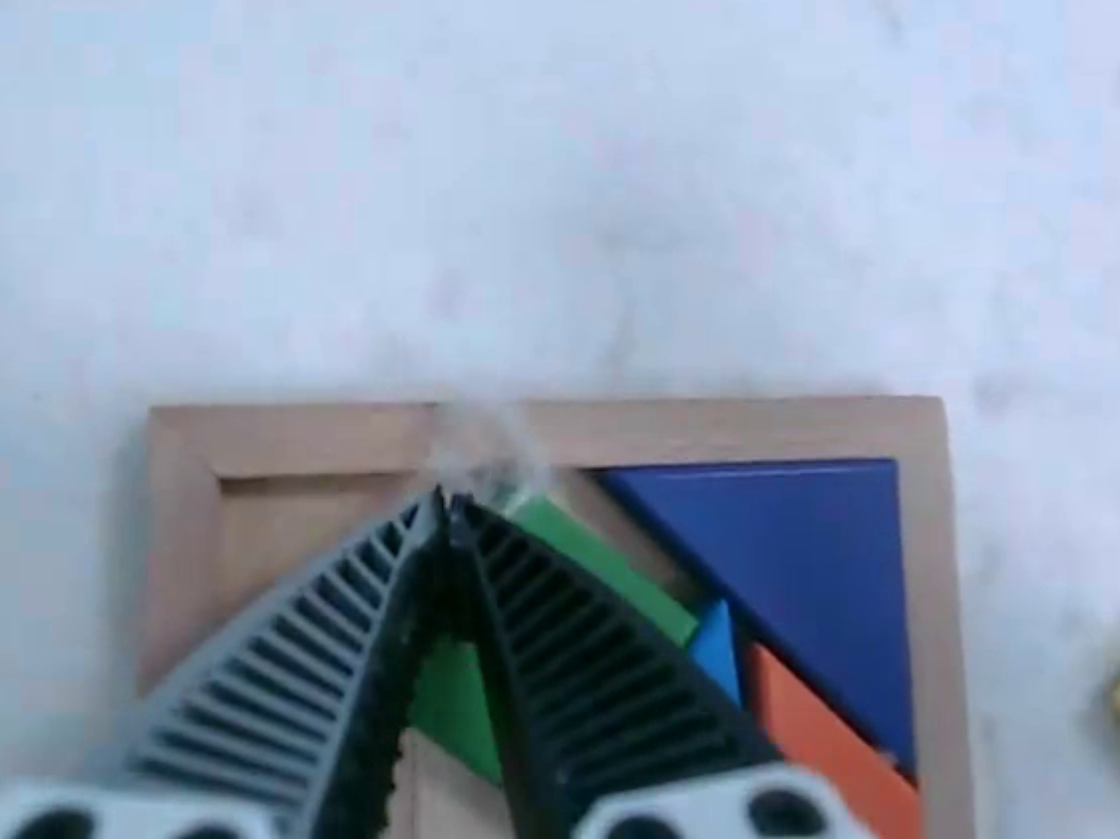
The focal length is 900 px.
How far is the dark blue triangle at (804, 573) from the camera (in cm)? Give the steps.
True span ≈ 3.0 cm
Opposite edges: (751, 628), (897, 479)
Apparent span = √((897 - 751)² + (628 - 479)²) = 209 px
Distance = focal length × true span / apparent span = 900 × 3.0 / 209 = 12.9 cm
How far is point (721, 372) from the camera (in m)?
0.132
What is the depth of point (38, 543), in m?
0.113
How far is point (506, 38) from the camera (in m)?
0.128
